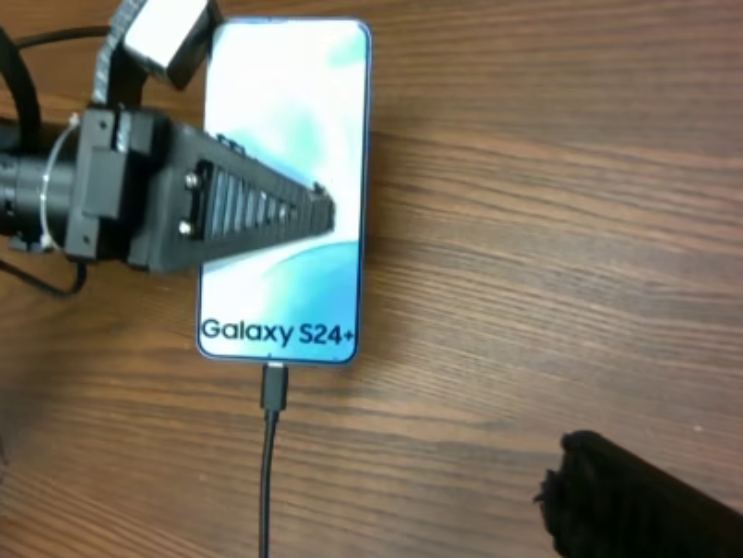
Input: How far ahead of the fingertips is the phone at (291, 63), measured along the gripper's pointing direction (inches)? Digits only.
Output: 8.9
